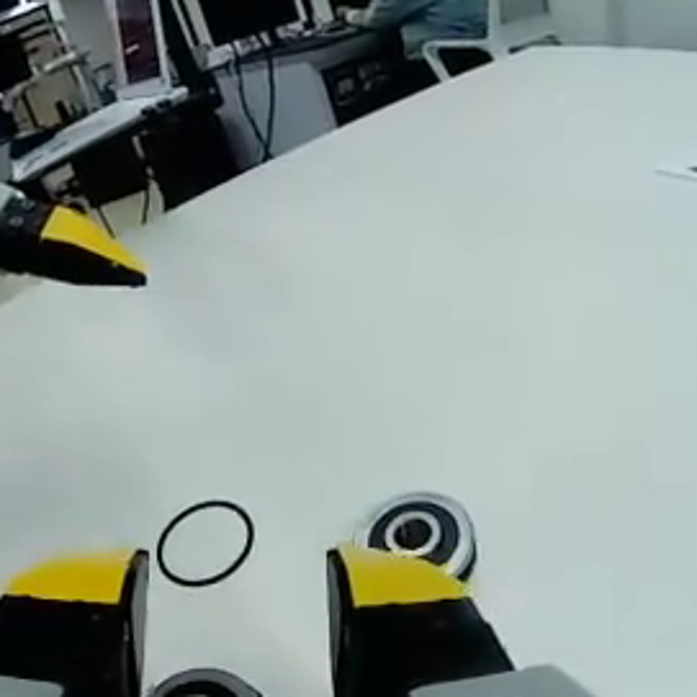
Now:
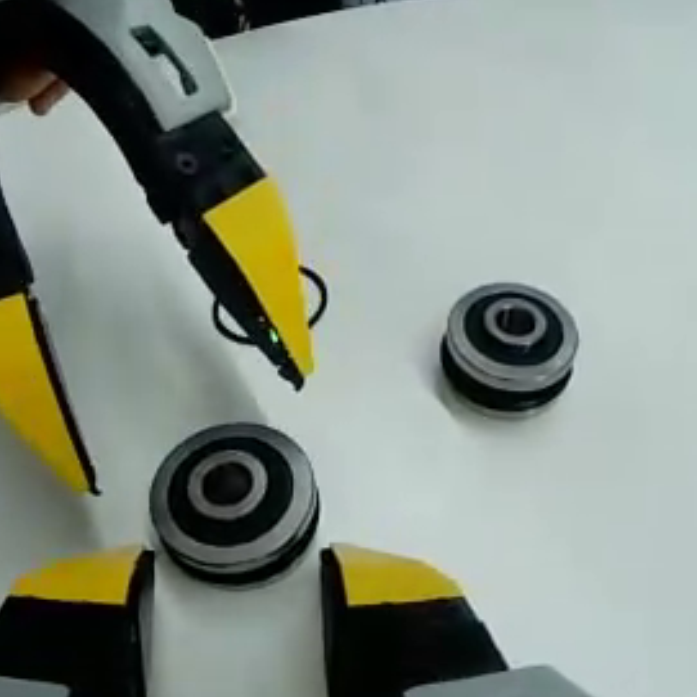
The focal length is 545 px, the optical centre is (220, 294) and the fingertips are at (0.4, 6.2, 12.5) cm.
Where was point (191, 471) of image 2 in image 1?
out of view
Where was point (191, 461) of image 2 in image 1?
out of view
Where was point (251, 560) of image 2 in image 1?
out of view
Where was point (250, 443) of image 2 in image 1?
[208, 686]
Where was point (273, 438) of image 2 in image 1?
[225, 679]
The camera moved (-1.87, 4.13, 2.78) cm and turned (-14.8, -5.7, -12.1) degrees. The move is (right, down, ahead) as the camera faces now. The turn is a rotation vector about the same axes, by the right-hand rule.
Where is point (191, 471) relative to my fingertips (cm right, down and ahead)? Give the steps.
Match in image 1: out of view, so can't triangulate
Depth by eye ≈ 13.1 cm
Right of the camera = (x - centre x) · depth / focal length = (191 - 220) · 13.1 / 545 = -0.7 cm
Down from the camera = (y - centre y) · depth / focal length = (471 - 294) · 13.1 / 545 = 4.3 cm
From the fingertips = (right, down, depth) - fingertips = (-0.7, 4.3, 13.1) - (0.4, 6.2, 12.5) = (-1.1, -1.9, 0.6) cm
Between the fingers? maybe
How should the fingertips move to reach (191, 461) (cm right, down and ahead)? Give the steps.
Match in image 1: out of view, so can't triangulate
Depth by eye ≈ 13.4 cm
Right of the camera ≈ -0.7 cm
Down from the camera ≈ 4.3 cm
From the fingertips = (right, down, depth) - fingertips = (-0.7, 4.3, 13.4) - (0.4, 6.2, 12.5) = (-1.1, -1.9, 0.9) cm
Between the fingers? no
